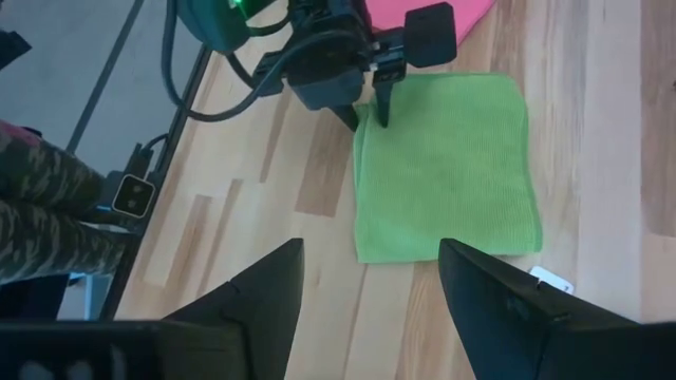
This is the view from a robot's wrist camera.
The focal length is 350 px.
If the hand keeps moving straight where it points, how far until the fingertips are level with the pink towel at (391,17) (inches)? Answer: 13.9 inches
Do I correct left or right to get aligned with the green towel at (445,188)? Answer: Right
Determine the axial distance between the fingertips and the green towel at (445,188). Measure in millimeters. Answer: 218 millimeters
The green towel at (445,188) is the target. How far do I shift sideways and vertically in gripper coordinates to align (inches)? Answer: 3.6 inches to the right; 2.3 inches down
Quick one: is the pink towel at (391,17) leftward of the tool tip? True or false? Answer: False
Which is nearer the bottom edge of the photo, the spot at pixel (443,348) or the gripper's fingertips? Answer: The spot at pixel (443,348)
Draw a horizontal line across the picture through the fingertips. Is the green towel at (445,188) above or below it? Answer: Above
